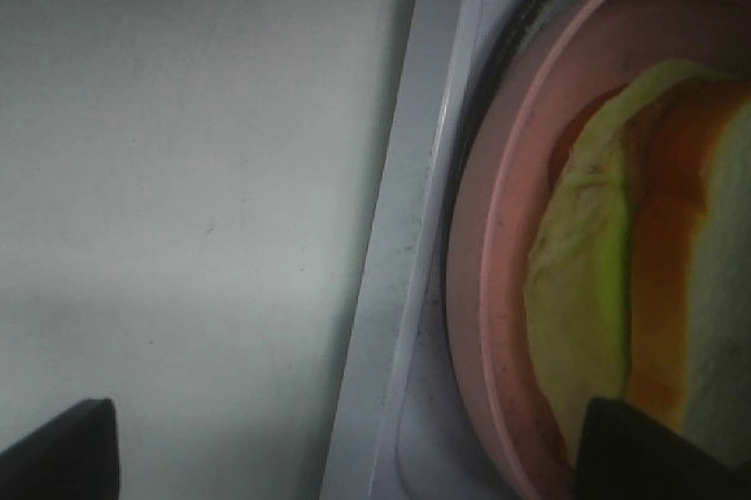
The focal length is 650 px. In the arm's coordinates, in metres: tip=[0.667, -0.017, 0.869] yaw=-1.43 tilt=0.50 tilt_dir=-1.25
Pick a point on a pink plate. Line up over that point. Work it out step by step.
Pink plate: pixel (594, 47)
Going straight down, the gripper lands at: (175, 280)
Error right in the image ≈ 0.139 m
Error up in the image ≈ 0.079 m
Image right, in the arm's axes = (cos(yaw), sin(yaw)) = (cos(-1.43), sin(-1.43)) = (0.140, -0.990)
Image up, in the arm's axes = (-sin(yaw), cos(yaw)) = (0.990, 0.140)
Move = error right · image right + error up · image up = 0.139 · (0.140, -0.990) + 0.079 · (0.990, 0.140) = (0.098, -0.127) m
Target = tip + move = (0.667, -0.017) + (0.098, -0.127) = (0.765, -0.144) m
Distance to move = √(0.098² + (-0.127)²) = 0.160 m
Lined up before the move (within 0.02 m)? 0.160 ≥ 0.02, so no
